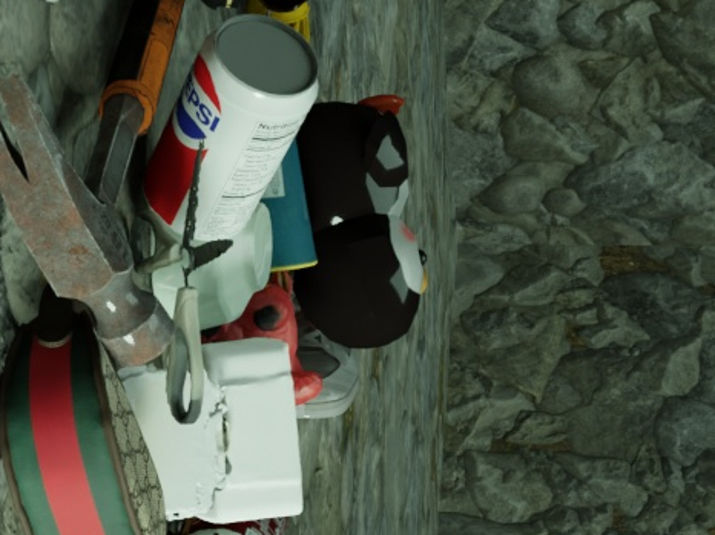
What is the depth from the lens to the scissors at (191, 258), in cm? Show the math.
Edge pixels: (201, 146), (178, 423)
Actual size across the line of sight ≈ 14.9 cm
Size in the image = sqrt((201 - 178)^2 + (423 - 146)^2) = 278 px
Focal length ≈ 1410 px
Distance from the camera = focal length * actual size / size in the image = 1410 * 14.9 / 278 = 75.6 cm
